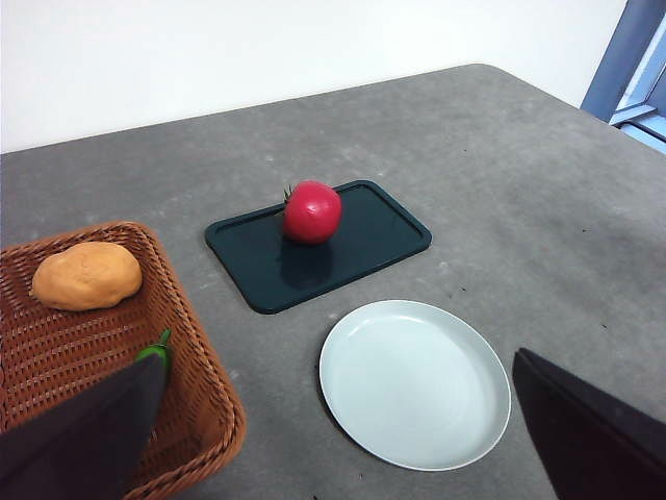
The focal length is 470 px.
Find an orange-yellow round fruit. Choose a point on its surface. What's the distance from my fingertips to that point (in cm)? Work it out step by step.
Where the fingertips would meet: pixel (344, 364), depth ≈ 12.3 cm
Orange-yellow round fruit: pixel (88, 275), depth ≈ 44.1 cm
Forward = object depth − fingertip depth = 44.1 − 12.3 = 31.8 cm
Right of the fingertips ≈ -23.4 cm
Down from the fingertips ≈ -0.6 cm
Distance = √(forward² + right² + down²) = √(31.8² + (-23.4)² + (-0.6)²) = 39.5 cm
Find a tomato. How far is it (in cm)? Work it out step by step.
Pixel: (313, 211)
Edge pixels: (309, 242), (315, 181)
Span in the image = √((315 − 309)² + (242 − 181)²) = 61 px
True span ≈ 7.7 cm
Distance from the camera = focal length × true span ÷ span in the image = 470 × 7.7 ÷ 61 = 59.3 cm
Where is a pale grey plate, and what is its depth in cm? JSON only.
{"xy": [415, 384], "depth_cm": 47.0}
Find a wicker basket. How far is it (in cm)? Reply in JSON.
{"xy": [199, 396], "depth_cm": 39.5}
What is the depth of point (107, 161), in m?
0.69
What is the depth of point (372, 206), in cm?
68.0
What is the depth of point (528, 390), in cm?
11.2
